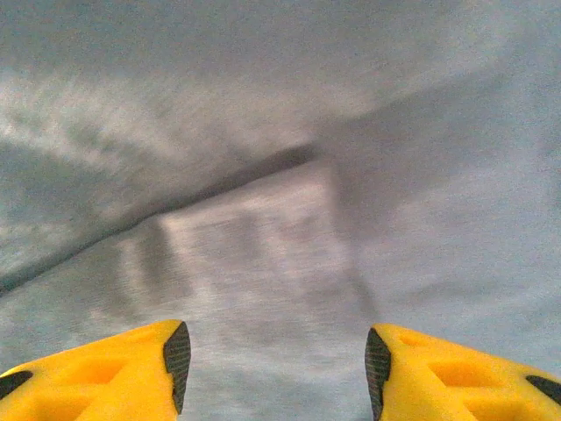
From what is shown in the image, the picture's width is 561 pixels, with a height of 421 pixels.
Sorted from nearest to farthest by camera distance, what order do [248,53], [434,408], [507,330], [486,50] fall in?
[434,408] < [248,53] < [486,50] < [507,330]

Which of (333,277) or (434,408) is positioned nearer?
(434,408)

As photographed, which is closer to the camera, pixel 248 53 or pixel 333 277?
pixel 248 53

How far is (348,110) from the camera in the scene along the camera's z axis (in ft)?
0.354

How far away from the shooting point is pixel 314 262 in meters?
0.123

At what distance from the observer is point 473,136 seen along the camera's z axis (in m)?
0.126

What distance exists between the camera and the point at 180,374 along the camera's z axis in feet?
0.286

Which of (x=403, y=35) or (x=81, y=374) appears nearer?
(x=81, y=374)

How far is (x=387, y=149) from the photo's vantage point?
0.117 meters

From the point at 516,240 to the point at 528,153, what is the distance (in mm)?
40

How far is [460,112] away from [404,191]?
3.4 centimetres

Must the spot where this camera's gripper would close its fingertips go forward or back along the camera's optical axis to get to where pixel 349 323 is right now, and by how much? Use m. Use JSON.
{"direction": "forward", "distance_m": 0.043}

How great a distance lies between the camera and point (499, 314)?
16.4 cm

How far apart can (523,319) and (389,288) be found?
0.296 ft

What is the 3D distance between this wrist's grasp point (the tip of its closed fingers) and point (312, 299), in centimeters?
3.6

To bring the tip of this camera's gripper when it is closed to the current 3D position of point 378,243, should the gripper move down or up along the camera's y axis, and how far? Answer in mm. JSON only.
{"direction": "up", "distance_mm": 23}

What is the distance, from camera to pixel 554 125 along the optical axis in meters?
0.136

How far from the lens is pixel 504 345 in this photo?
6.85 inches

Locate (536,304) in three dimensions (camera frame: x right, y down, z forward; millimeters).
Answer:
(131, 46, 171)

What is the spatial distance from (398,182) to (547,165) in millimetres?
73

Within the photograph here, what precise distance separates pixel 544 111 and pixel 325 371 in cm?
13.4

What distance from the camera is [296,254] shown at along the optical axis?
0.393ft

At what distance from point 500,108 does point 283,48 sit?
0.283 feet

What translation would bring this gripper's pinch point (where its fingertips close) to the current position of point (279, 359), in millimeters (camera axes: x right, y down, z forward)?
(1, 22, 39)

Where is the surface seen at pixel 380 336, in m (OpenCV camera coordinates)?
(0.025, 0.029, 0.082)

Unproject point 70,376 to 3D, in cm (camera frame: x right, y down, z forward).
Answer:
(-4.0, 3.2, 6.6)

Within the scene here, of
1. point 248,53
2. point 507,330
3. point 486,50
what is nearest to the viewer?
point 248,53
